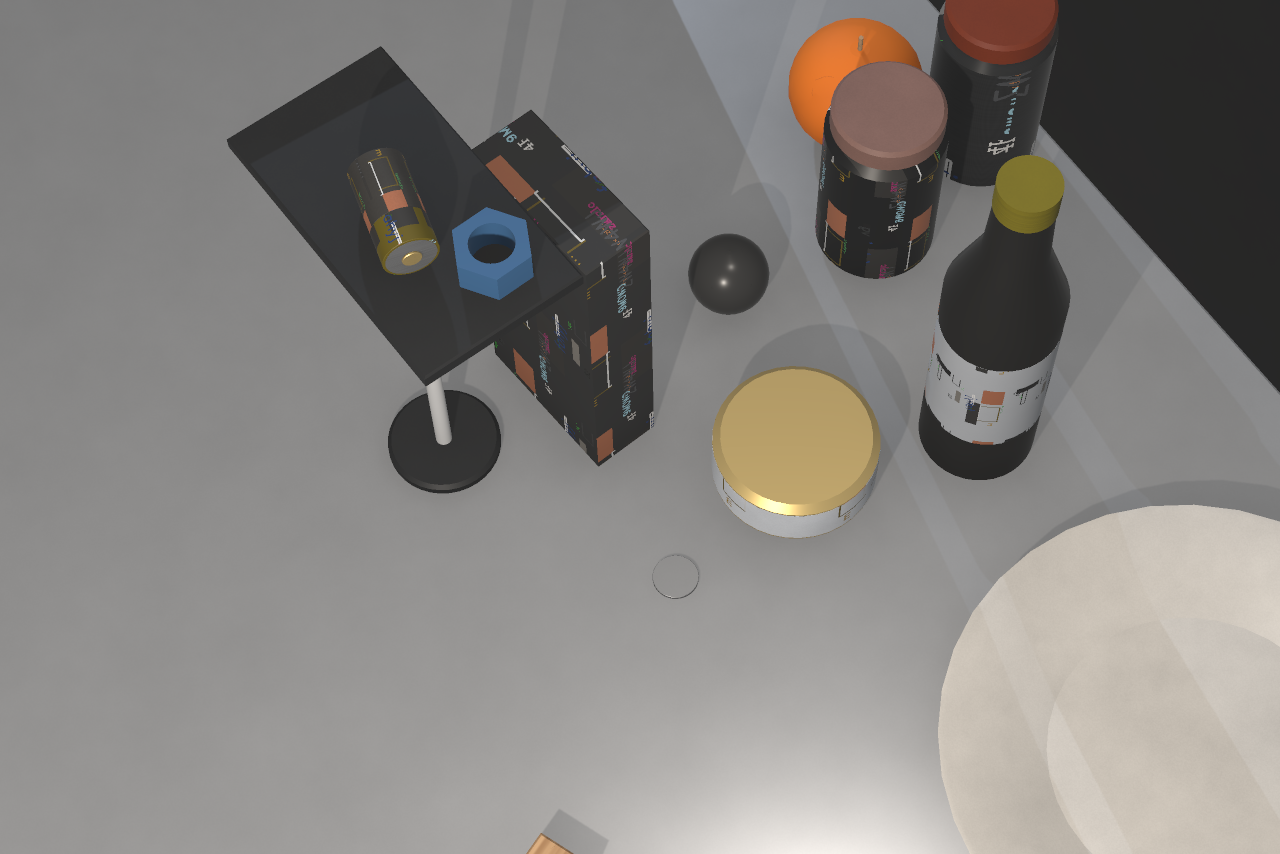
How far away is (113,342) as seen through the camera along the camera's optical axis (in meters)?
1.345

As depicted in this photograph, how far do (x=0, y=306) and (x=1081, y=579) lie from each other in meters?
0.588

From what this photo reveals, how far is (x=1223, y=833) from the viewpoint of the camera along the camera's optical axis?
1.205 meters

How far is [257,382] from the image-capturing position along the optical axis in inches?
52.44

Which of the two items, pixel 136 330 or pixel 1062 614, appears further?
pixel 136 330

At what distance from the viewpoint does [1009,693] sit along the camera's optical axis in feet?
4.043

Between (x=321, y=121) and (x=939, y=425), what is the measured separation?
0.351 metres

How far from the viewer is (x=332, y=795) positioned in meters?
1.225

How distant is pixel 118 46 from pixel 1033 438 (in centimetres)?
56.2

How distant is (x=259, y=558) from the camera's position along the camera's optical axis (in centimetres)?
128.4

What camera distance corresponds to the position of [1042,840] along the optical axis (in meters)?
1.199

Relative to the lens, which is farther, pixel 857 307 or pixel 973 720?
pixel 857 307

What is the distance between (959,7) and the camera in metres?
1.281

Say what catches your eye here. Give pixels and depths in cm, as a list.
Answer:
- jar [881, 169]: 126.1 cm
- coin [675, 577]: 127.4 cm

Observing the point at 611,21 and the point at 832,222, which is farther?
the point at 611,21

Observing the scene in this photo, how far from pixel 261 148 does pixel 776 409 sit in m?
0.306

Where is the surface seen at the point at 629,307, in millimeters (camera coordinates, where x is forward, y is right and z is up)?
(1191, -5, 56)

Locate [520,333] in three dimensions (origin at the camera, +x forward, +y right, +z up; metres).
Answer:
(1.276, -0.060, 0.047)
